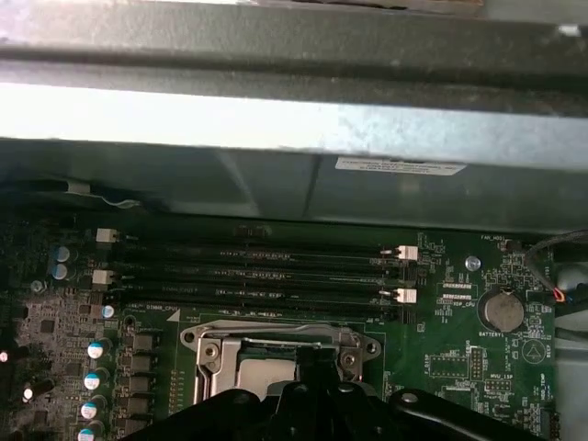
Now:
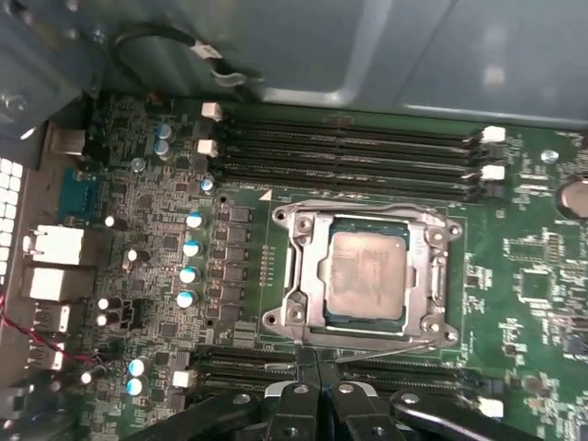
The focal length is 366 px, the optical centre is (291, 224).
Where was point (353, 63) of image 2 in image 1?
[243, 197]
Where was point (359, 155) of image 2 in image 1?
[271, 270]
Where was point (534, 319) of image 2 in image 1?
hidden
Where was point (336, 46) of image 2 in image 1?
[218, 188]
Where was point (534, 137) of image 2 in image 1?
[457, 242]
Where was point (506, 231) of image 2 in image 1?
[427, 347]
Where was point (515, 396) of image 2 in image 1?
out of view
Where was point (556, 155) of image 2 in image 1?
[479, 263]
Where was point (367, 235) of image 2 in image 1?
[276, 362]
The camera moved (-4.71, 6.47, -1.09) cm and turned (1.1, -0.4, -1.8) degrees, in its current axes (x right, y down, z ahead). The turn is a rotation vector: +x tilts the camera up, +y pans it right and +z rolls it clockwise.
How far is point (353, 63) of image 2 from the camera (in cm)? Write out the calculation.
In image 1: (243, 197)
Lens distortion: small
Corrected for the turn = (243, 197) rotated by (-1.1, 0.4, 1.8) degrees = (246, 203)
Parallax in y = 203 − 63 = 140 px
Pixels from centre = 203 − 224 = -21 px
Depth = (focal length × move down − pixels from centre × move ahead) ÷ parallax = (366 × 6.47 − (-21) × (-1.09)) ÷ 140 = (2368.02 − 22.89) ÷ 140 = 2345.13 ÷ 140 = 16.8 cm
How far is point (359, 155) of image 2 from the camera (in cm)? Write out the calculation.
In image 1: (271, 270)
Lens distortion: small
Corrected for the turn = (271, 270) rotated by (-1.1, 0.4, 1.8) degrees = (272, 277)
Parallax in y = 277 − 155 = 122 px
Pixels from centre = 277 − 224 = 53 px
Depth = (focal length × move down − pixels from centre × move ahead) ÷ parallax = (366 × 6.47 − 53 × (-1.09)) ÷ 122 = (2368.02 − (-57.77)) ÷ 122 = 2425.79 ÷ 122 = 19.9 cm
